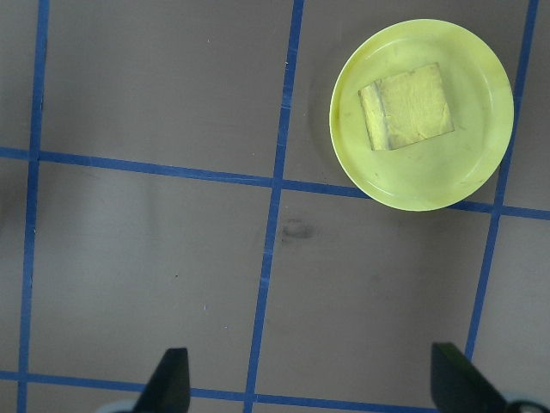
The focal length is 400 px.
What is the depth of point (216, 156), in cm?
40.1
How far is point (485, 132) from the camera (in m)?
0.41
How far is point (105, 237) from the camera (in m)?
0.41
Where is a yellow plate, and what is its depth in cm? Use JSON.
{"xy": [464, 176], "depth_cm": 41.1}
